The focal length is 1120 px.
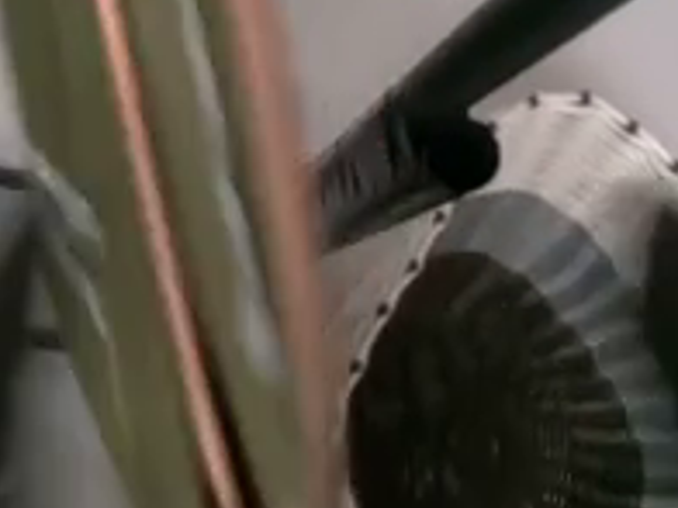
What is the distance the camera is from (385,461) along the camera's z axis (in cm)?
109.0

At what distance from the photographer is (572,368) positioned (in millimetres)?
997

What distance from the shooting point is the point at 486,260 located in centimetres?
98.4

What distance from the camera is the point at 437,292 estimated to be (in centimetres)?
103.6

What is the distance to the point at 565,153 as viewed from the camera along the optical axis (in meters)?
0.76

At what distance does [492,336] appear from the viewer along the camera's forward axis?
105.9 cm

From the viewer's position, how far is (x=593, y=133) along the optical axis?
72.6 cm
